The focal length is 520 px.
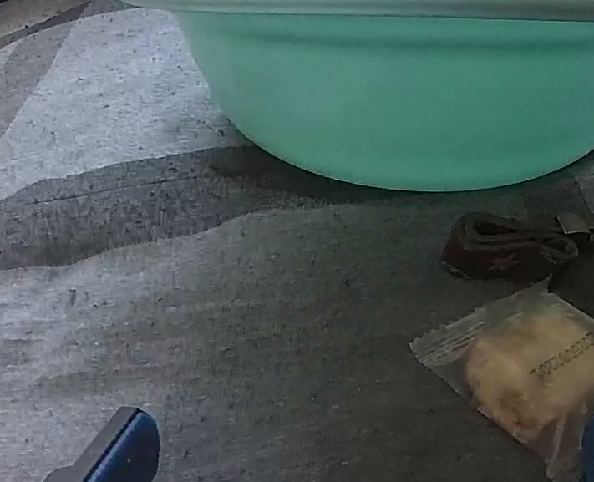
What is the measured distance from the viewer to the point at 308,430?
12.9 cm

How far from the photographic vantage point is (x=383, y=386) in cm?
13.6

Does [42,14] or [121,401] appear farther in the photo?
[42,14]

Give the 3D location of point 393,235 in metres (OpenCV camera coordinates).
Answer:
(0.034, -0.002, 0.177)

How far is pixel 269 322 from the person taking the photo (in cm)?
15.7

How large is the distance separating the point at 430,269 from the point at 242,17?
3.88 inches

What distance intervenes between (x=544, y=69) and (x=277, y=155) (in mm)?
107

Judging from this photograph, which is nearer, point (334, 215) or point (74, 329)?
point (74, 329)

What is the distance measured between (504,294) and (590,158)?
88 mm

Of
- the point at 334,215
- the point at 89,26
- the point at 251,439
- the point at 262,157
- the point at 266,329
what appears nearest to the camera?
the point at 251,439

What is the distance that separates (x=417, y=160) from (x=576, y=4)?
82 millimetres

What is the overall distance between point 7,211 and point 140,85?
0.364ft

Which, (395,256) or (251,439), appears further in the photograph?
(395,256)

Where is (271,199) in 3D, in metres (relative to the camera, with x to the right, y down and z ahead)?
(-0.010, -0.016, 0.198)

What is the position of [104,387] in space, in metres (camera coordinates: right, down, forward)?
(-0.061, 0.044, 0.147)

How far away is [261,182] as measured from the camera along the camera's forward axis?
206mm

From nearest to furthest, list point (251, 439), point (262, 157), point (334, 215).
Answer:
1. point (251, 439)
2. point (334, 215)
3. point (262, 157)

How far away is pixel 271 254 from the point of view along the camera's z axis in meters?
0.178

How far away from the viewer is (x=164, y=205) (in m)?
0.204

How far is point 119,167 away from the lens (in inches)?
8.94

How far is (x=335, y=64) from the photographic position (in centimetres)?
14.0

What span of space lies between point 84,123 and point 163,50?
8.7 centimetres

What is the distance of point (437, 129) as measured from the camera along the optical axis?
15.4 cm
